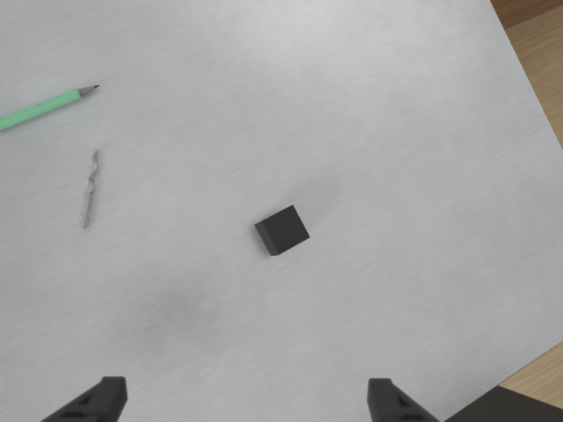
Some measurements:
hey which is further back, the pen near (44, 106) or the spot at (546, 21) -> The spot at (546, 21).
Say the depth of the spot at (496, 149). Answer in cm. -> Roughly 44.5 cm.
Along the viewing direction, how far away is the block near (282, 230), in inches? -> Roughly 14.1 in.
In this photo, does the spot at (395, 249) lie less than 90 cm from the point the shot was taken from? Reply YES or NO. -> YES.
